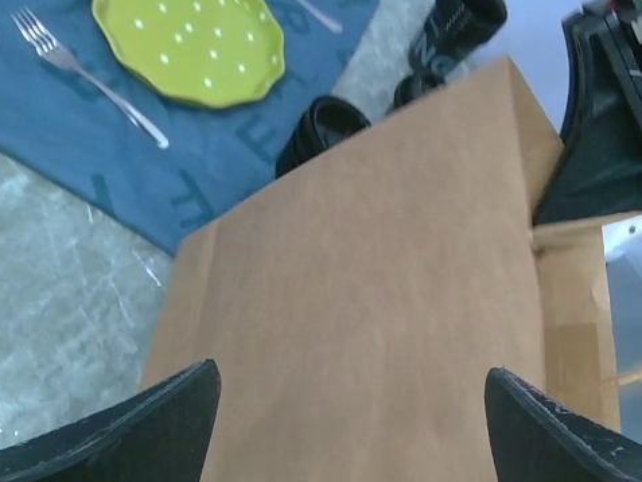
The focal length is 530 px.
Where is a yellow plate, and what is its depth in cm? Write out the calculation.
Location: (203, 43)
Opposite edges: (111, 47), (283, 47)
Size in the image = 283 − 111 = 172 px
Real size ≈ 18.4 cm
Distance = focal length × real size / size in the image = 530 × 18.4 / 172 = 56.7 cm
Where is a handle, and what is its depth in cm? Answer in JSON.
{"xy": [132, 113], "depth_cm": 50.7}
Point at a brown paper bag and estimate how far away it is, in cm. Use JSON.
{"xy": [424, 310], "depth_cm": 24.5}
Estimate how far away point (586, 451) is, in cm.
8.6
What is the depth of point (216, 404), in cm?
14.9
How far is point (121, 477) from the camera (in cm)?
9.3
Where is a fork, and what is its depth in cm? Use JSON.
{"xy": [51, 50], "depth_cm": 48.8}
